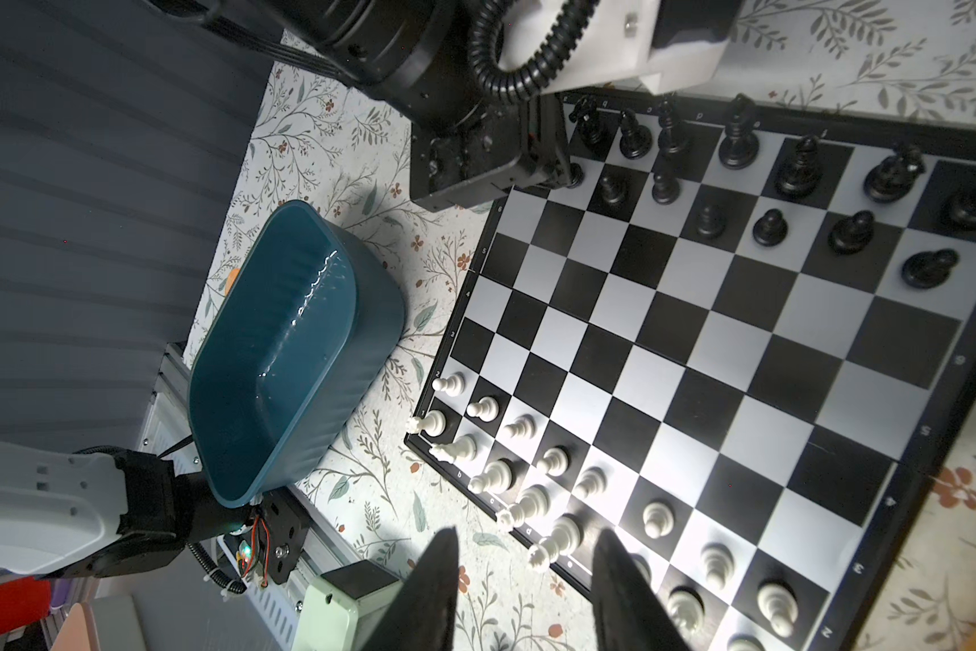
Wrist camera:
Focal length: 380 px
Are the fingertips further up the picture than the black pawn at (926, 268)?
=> No
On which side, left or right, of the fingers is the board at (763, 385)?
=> Right
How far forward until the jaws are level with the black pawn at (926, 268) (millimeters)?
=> 96 millimetres
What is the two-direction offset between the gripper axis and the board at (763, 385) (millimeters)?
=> 125 millimetres right, then 25 millimetres down
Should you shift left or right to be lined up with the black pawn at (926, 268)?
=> Right
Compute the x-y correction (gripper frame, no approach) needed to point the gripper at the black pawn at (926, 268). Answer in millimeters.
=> 175 millimetres right, then 36 millimetres up
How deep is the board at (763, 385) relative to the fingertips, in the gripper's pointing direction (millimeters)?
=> 103 millimetres
